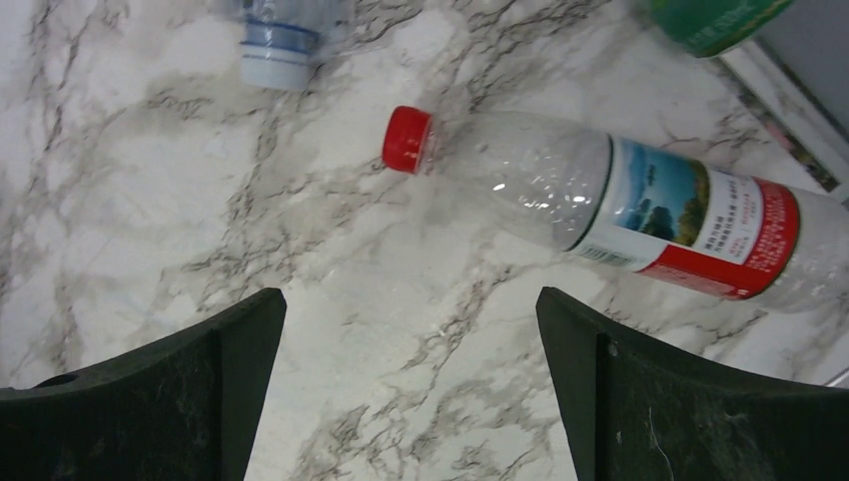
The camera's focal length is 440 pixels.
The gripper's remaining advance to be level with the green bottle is 11 cm.
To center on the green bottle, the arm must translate right.
